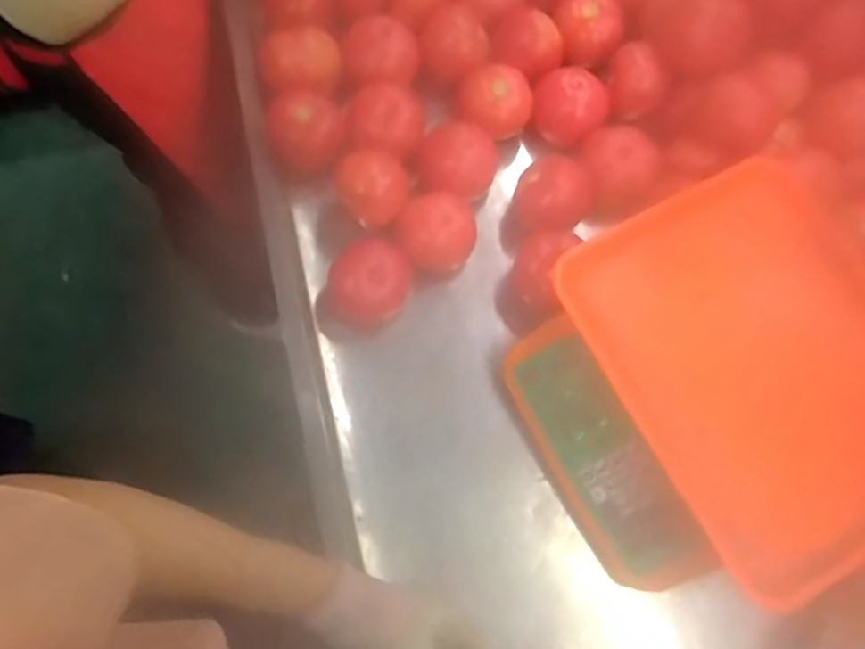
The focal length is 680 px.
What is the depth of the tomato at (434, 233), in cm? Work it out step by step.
Edges: (434, 191), (434, 276)
Real size ≈ 8.0 cm
Size in pixels = 276 − 191 = 85 px
Distance = focal length × real size ÷ size in pixels = 680 × 8.0 ÷ 85 = 64.0 cm
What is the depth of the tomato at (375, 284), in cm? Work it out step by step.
Edges: (369, 238), (369, 331)
Real size ≈ 8.5 cm
Size in pixels = 331 − 238 = 93 px
Distance = focal length × real size ÷ size in pixels = 680 × 8.5 ÷ 93 = 62.2 cm
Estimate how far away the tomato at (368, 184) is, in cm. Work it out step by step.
Edges: (373, 149), (373, 229)
Real size ≈ 7.5 cm
Size in pixels = 229 − 149 = 80 px
Distance = focal length × real size ÷ size in pixels = 680 × 7.5 ÷ 80 = 63.8 cm
